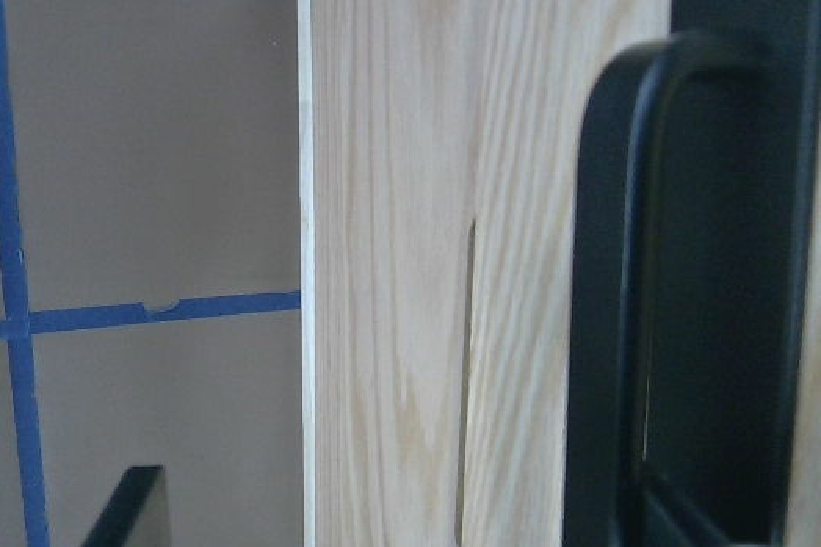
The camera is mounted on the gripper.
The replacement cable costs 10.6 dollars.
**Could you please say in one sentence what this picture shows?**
It shows a close view of a pale wooden board with a black handle-like object on the right and a brownish-grey surface marked with blue tape on the left.

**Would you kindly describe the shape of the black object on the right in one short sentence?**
It is a long, upright shape with a rounded bend at the top.

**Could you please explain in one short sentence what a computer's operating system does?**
It manages the computer's hardware and lets other programs run.

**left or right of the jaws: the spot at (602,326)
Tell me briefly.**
It's right for the spot at (602,326).

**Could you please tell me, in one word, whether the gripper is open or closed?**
Open

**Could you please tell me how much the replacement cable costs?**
10.6 dollars

